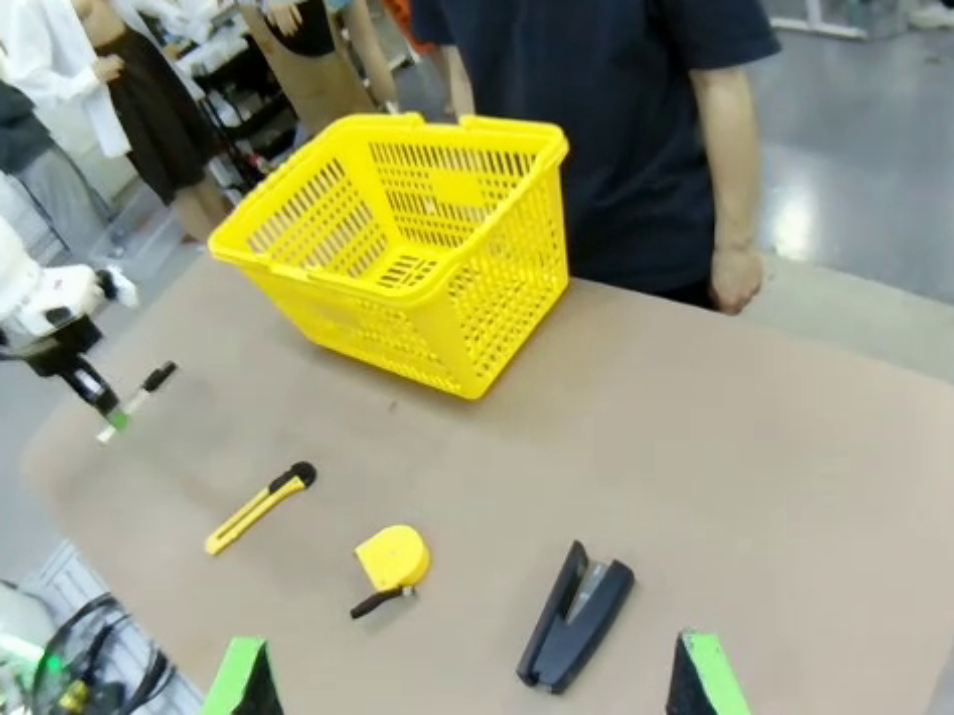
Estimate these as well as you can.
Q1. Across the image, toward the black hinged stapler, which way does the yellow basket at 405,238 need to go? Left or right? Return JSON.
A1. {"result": "right"}

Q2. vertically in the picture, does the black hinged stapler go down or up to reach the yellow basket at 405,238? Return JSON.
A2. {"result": "up"}

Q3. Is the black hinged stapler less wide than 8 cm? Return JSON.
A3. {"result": true}

